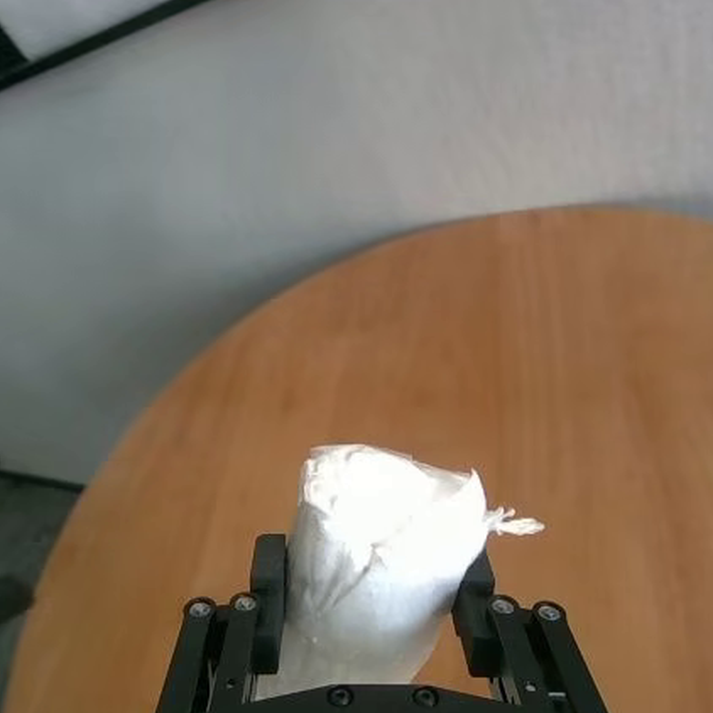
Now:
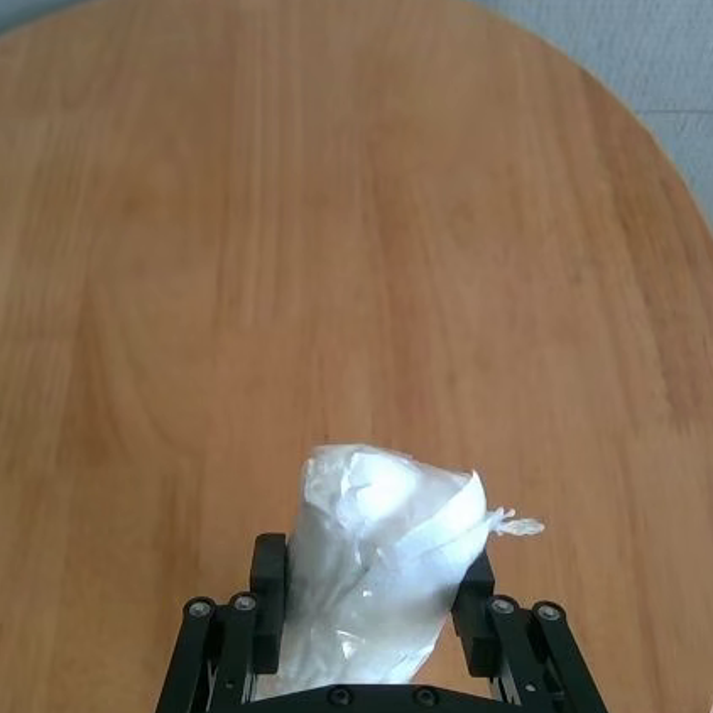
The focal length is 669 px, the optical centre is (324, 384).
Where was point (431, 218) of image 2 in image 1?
[692, 406]
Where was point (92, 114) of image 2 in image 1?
[383, 331]
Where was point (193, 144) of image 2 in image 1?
[468, 351]
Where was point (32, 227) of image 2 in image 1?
[339, 420]
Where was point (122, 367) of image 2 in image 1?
hidden
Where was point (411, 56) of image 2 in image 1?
[657, 270]
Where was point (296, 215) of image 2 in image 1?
[563, 406]
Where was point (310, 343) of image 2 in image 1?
[585, 516]
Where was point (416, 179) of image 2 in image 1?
[674, 373]
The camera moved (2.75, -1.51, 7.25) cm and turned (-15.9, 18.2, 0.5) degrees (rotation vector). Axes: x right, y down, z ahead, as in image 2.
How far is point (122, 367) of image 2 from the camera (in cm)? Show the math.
Match in image 1: hidden, so can't triangulate
Depth by eye ~ 33.1 cm
